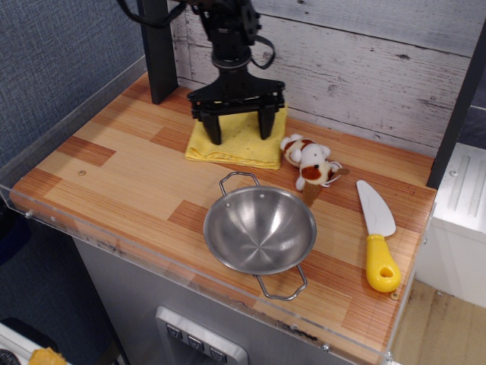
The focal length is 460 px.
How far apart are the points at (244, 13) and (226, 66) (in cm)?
5.6
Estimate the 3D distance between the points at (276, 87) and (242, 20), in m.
0.084
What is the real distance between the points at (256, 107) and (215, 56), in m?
0.079
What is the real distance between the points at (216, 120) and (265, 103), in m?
0.057
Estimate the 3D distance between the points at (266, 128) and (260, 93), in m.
0.047
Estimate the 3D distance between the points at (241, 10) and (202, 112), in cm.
12.7
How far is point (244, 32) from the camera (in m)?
0.434
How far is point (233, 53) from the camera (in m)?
0.441
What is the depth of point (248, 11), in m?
0.416
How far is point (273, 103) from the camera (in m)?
0.492
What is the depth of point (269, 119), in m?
0.505
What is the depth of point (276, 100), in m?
0.500
